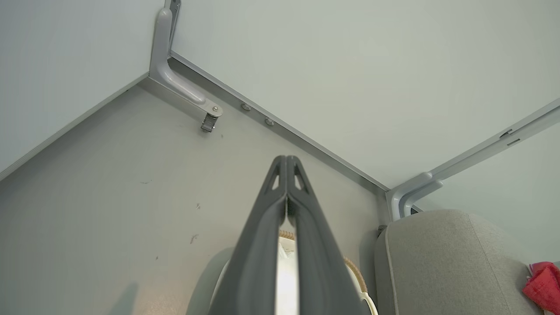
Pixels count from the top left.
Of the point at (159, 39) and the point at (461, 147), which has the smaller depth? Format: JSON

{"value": "point at (159, 39)"}

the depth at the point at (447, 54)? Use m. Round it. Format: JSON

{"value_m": 0.53}

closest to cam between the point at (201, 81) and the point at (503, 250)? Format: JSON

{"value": "point at (503, 250)"}

